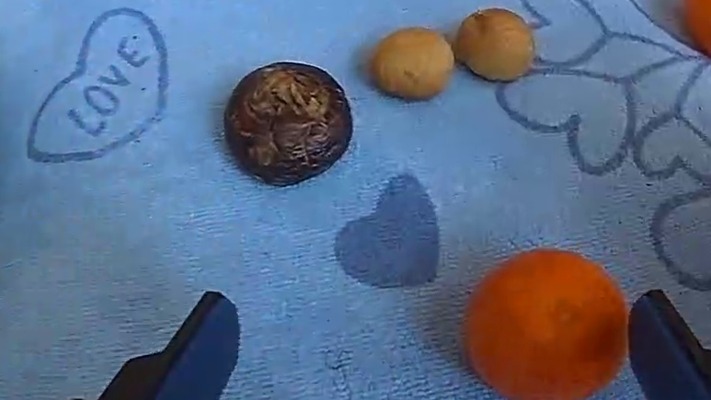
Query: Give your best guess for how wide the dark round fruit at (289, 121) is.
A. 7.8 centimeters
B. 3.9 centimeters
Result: B. 3.9 centimeters
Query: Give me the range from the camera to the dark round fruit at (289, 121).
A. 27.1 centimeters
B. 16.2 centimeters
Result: B. 16.2 centimeters
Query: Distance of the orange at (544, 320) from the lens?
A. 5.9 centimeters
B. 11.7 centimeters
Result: B. 11.7 centimeters
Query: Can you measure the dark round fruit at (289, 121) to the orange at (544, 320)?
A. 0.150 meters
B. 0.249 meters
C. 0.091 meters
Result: C. 0.091 meters
